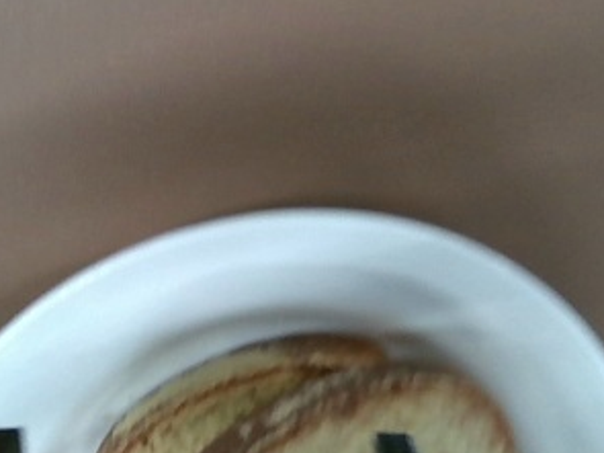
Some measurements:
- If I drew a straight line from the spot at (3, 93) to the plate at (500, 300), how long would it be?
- 14.9 cm
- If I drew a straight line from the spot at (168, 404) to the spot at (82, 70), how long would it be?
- 9.9 cm
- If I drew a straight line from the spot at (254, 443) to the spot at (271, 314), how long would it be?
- 4.0 cm
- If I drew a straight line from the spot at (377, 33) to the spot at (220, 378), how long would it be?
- 11.0 cm
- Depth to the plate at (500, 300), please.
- 22.3 cm
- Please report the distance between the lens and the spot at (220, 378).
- 23.3 cm
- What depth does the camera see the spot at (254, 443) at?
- 20.3 cm
